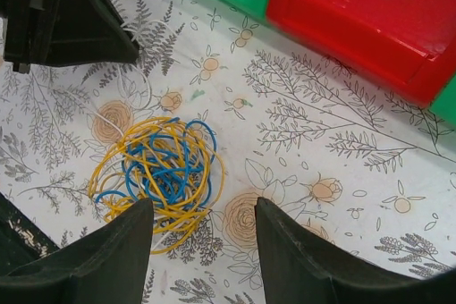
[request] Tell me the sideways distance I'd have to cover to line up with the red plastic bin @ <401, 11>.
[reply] That's 0.136 metres right.
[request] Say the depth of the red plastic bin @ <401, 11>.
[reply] 0.242 metres, roughly.
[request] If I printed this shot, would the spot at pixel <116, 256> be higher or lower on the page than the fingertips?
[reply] In the shot, the spot at pixel <116, 256> appears lower than the fingertips.
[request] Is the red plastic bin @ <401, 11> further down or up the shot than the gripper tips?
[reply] In the shot, the red plastic bin @ <401, 11> appears further up.
